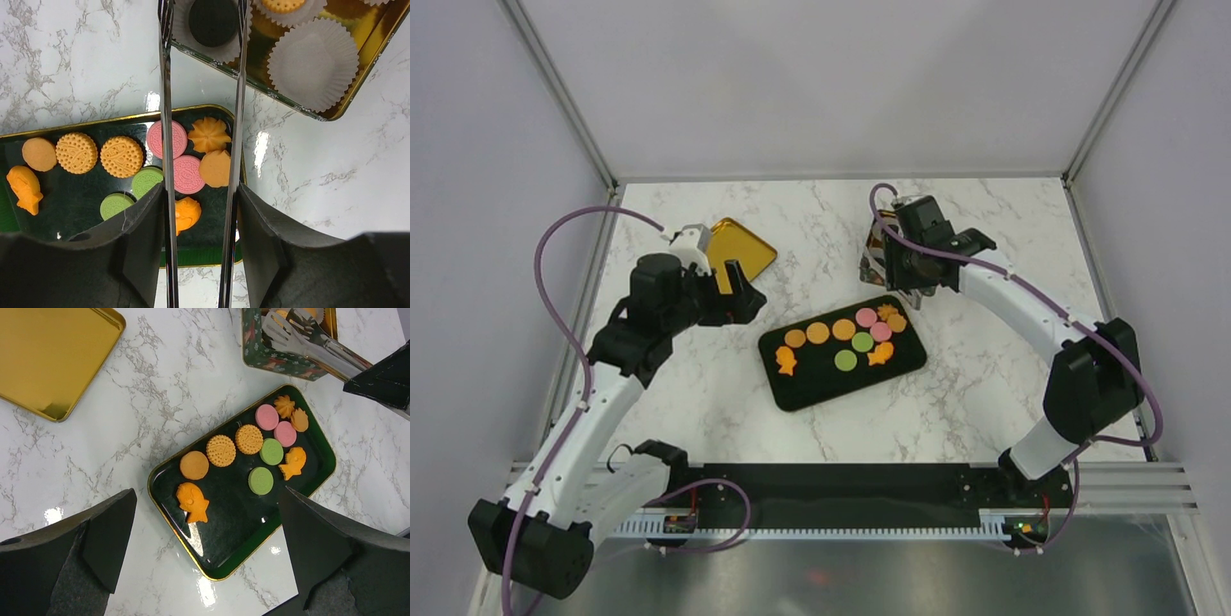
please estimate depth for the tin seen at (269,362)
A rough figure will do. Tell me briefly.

Close to 42 cm.

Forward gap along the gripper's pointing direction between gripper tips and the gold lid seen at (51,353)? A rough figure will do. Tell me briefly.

22 cm forward.

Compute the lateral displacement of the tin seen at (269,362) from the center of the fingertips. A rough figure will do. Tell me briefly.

About 10 cm to the right, I think.

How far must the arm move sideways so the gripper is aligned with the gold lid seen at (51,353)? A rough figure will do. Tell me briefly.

Best guess: 19 cm to the left.

